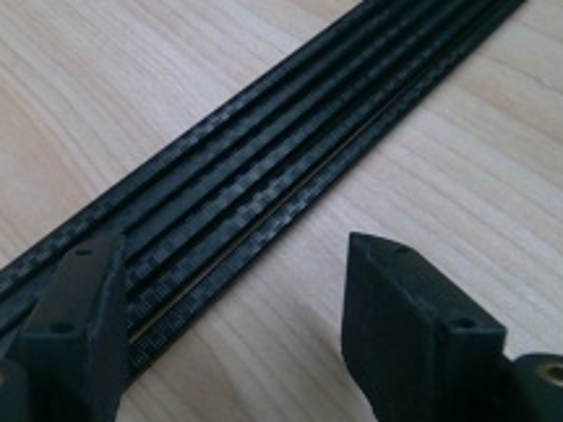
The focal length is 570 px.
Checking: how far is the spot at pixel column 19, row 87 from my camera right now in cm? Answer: ~13.4 cm.
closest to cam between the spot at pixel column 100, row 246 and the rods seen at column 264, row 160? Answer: The spot at pixel column 100, row 246.
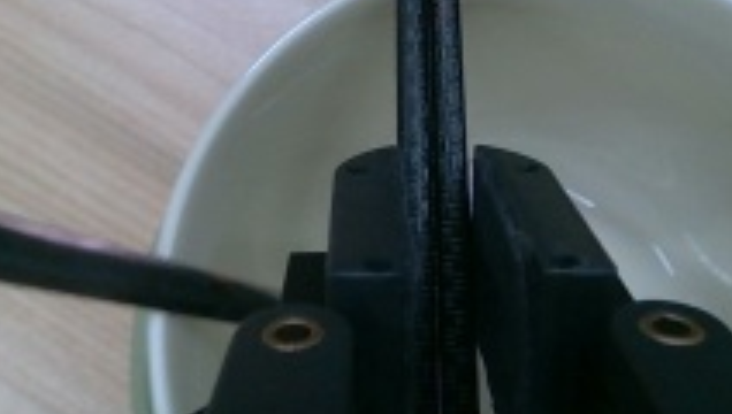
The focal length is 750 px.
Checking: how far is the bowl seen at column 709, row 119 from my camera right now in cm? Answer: ~13.9 cm.
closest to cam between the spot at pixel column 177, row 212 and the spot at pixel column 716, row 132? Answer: The spot at pixel column 177, row 212.
